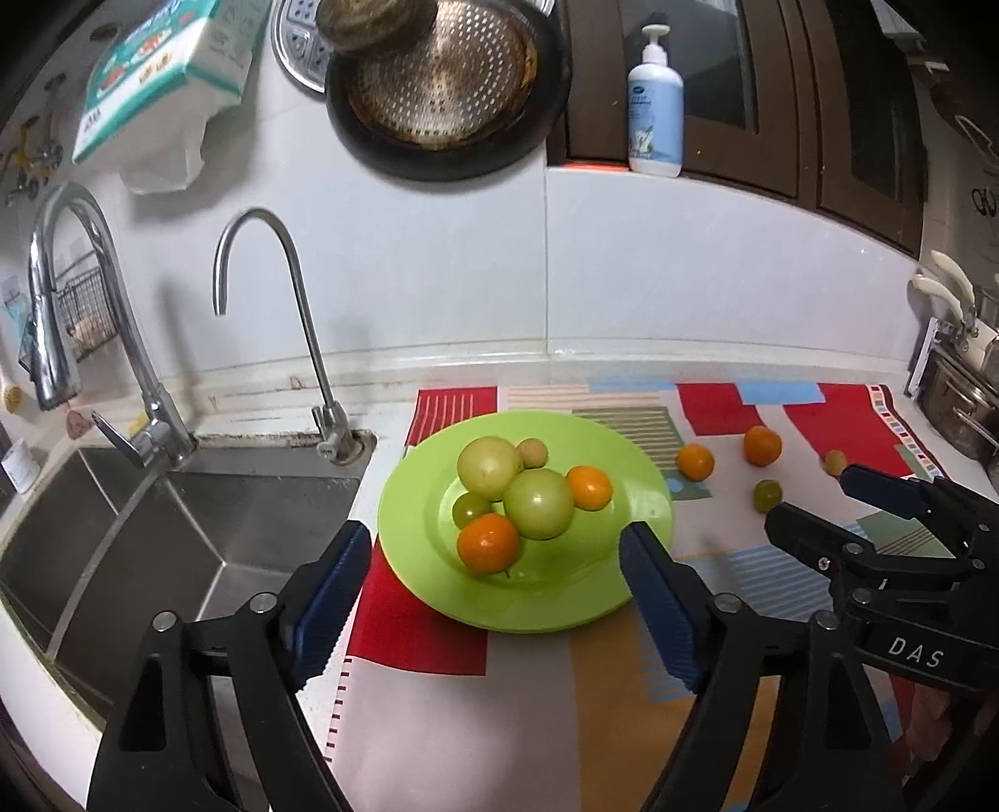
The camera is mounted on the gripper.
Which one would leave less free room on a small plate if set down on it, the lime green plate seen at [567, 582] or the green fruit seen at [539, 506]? the lime green plate
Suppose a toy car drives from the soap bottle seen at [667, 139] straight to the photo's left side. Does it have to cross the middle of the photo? yes
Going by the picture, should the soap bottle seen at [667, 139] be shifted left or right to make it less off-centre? left
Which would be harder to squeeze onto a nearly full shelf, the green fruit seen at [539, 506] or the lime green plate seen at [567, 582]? the lime green plate
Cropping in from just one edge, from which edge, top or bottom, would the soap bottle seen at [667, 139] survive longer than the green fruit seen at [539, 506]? bottom
